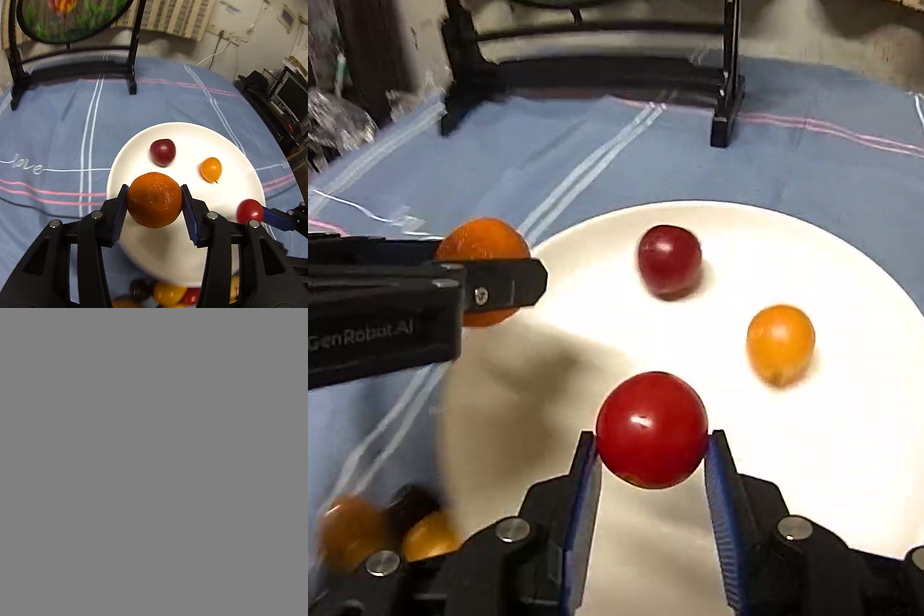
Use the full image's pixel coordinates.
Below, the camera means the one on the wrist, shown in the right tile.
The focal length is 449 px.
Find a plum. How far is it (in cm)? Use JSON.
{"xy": [669, 260], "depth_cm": 24.6}
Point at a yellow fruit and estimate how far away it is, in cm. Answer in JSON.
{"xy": [779, 341], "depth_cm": 20.9}
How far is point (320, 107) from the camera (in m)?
0.885
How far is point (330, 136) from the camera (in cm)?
94.9
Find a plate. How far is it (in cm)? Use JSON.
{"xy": [880, 438], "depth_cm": 19.9}
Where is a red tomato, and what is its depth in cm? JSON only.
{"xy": [651, 428], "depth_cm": 10.8}
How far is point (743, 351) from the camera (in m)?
0.241
